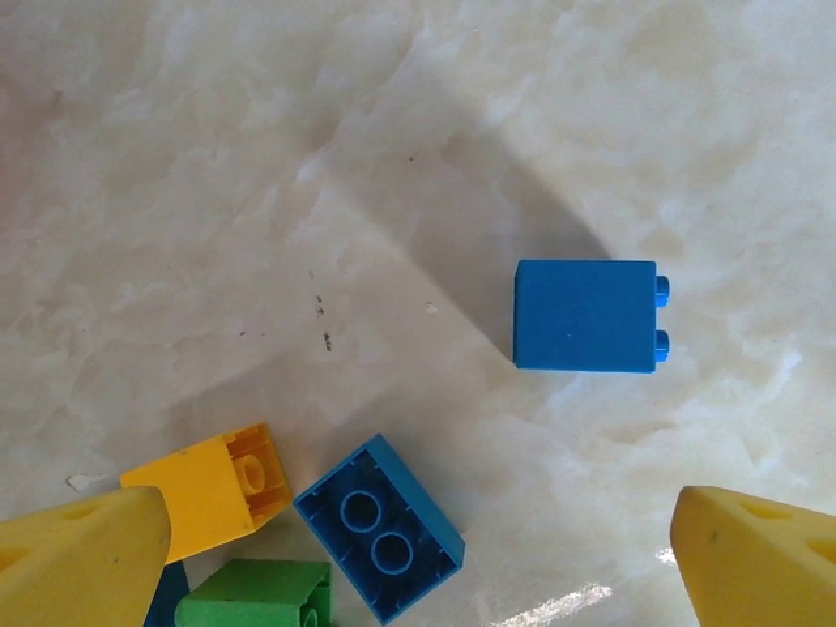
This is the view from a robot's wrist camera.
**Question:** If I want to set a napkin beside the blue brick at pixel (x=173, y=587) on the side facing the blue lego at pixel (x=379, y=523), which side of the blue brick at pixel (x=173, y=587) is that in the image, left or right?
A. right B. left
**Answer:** A

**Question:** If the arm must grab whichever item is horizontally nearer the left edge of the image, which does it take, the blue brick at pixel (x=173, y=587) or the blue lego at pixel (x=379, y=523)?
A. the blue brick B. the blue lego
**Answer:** A

